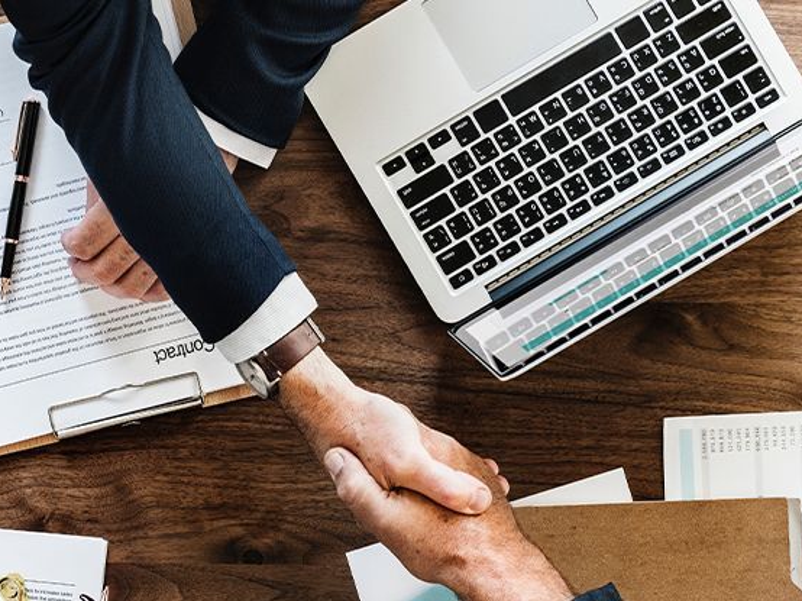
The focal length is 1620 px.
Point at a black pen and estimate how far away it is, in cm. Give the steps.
Position in the image: (19, 187)
Opposite edges: (3, 296), (31, 99)
Size in pixels = √((31 - 3)² + (296 - 99)²) = 199 px
Physical size ≈ 14.2 cm
Depth = focal length · physical size / size in pixels = 1620 · 14.2 / 199 = 115.6 cm
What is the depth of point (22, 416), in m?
1.167
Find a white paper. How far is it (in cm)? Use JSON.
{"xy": [45, 291], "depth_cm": 116.8}
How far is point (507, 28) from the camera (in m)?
1.113
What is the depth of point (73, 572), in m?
1.175
